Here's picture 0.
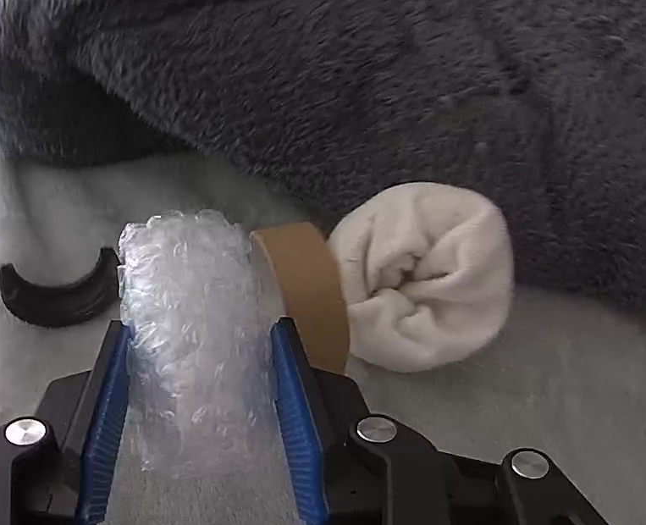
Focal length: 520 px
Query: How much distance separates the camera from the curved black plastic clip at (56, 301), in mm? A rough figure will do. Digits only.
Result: 196
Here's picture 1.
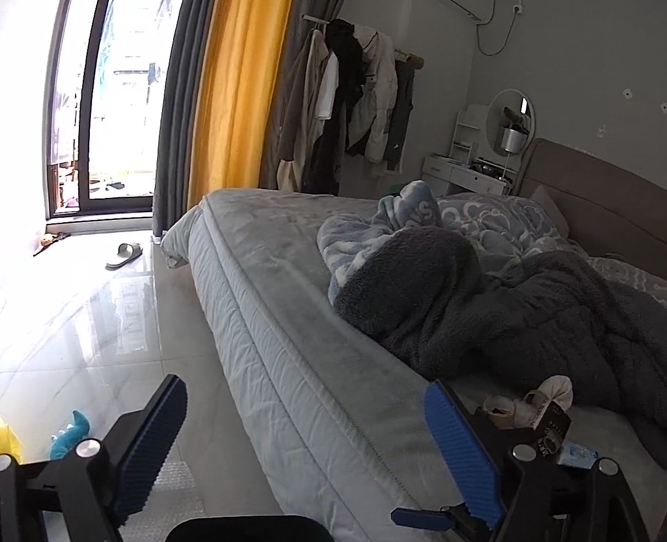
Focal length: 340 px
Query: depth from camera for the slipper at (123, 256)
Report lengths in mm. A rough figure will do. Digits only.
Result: 1435
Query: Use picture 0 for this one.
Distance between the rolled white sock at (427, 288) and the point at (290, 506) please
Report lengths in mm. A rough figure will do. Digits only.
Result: 81
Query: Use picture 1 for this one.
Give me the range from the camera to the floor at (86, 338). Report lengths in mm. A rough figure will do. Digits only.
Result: 911
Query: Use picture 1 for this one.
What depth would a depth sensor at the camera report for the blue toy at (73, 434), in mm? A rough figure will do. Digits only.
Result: 558
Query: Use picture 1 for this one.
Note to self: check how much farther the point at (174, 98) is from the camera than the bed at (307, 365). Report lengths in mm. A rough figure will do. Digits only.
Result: 1007
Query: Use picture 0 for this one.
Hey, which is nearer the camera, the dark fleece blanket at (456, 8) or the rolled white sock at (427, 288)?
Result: rolled white sock
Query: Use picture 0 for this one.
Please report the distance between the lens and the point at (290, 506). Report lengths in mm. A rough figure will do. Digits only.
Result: 155
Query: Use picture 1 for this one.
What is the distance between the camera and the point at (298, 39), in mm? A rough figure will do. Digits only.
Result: 1575
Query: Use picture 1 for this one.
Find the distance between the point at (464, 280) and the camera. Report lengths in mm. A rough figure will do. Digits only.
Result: 477
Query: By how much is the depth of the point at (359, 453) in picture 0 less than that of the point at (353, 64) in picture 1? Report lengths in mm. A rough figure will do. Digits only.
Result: 1532
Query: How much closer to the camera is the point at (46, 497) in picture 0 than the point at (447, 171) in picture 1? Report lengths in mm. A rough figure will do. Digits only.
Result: 2353
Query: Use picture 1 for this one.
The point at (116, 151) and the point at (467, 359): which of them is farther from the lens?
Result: point at (116, 151)
